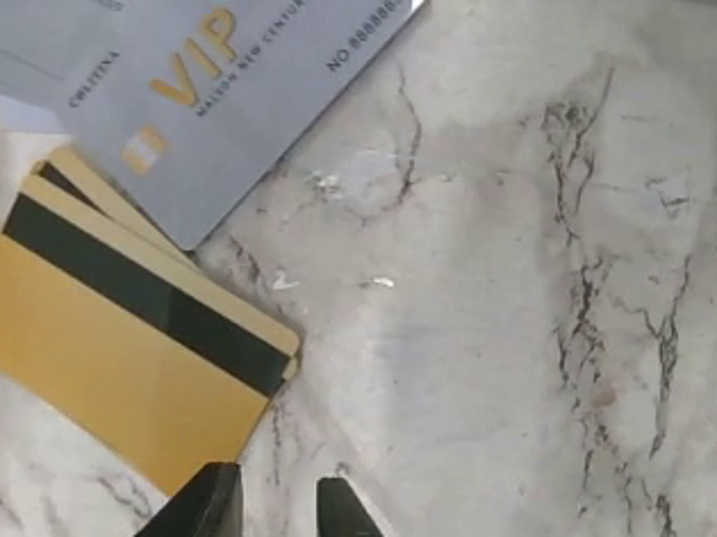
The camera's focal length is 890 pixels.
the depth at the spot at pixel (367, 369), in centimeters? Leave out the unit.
22.7
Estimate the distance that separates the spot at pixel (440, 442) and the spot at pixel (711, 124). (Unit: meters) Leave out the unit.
0.097
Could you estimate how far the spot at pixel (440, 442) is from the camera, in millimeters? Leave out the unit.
225
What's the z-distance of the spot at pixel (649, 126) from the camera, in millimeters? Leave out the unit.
211
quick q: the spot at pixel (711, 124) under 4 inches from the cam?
no
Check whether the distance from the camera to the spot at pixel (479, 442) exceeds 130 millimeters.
yes
